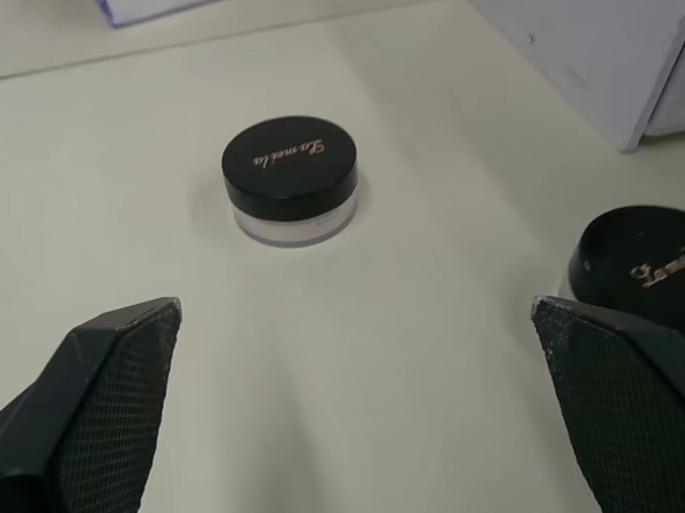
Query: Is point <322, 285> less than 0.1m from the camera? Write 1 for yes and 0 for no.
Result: 0
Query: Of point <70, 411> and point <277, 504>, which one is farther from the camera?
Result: point <277, 504>
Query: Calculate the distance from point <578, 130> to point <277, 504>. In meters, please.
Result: around 0.211m
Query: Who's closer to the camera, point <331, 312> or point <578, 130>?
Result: point <331, 312>
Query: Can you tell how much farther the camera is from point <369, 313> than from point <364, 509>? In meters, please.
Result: around 0.045m
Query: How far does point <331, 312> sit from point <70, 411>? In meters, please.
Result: around 0.132m
